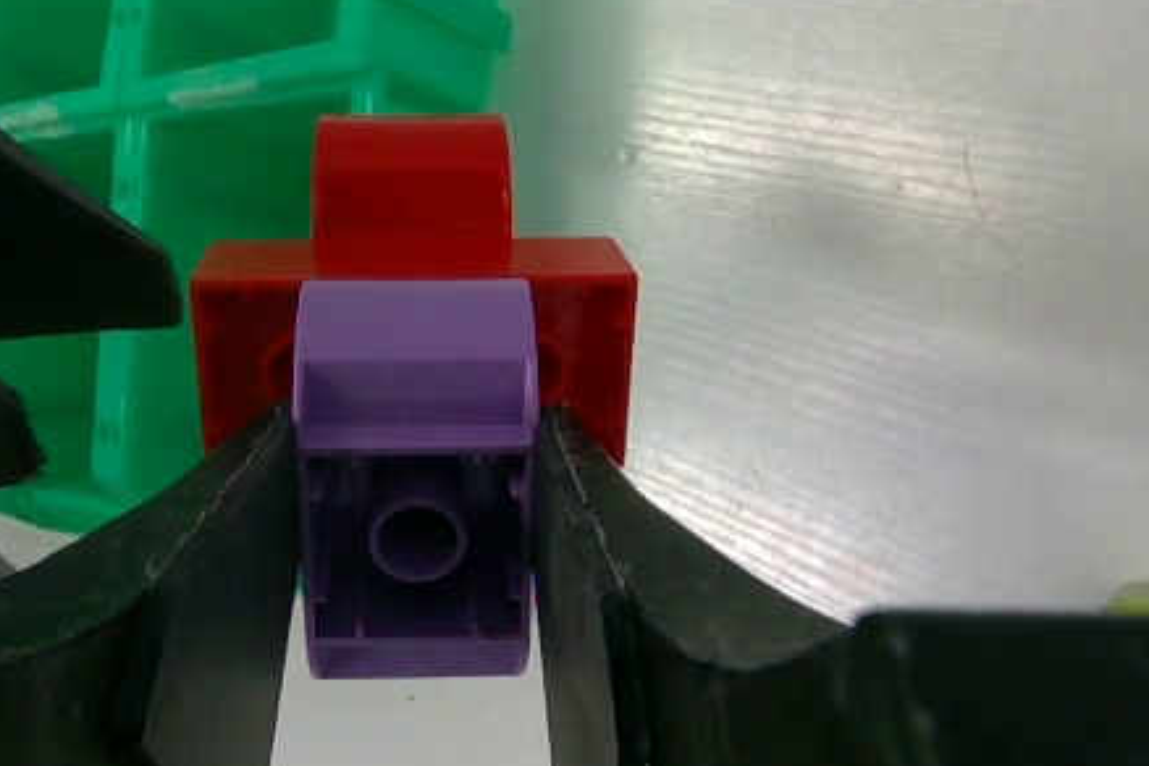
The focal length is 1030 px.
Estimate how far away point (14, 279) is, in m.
0.178
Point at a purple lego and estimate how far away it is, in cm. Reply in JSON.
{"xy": [415, 394], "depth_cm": 13.4}
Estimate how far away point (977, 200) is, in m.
0.275
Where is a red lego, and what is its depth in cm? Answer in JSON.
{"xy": [410, 190], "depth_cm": 16.3}
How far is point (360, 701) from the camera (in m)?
0.393
